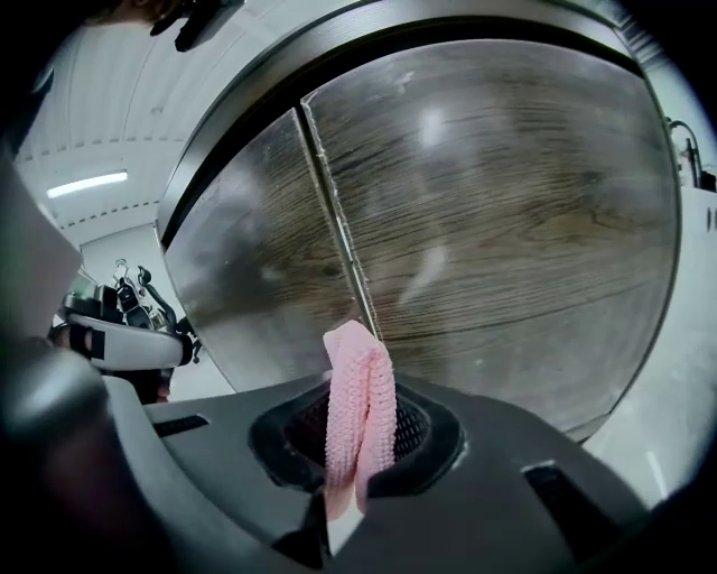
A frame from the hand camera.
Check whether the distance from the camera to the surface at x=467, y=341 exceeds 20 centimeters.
No

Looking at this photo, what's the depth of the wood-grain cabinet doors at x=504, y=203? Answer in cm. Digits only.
7.3

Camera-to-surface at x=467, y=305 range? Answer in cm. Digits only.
10.1

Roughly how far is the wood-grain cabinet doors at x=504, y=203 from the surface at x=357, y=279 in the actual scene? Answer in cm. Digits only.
10.4

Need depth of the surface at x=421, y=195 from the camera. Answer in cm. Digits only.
8.7

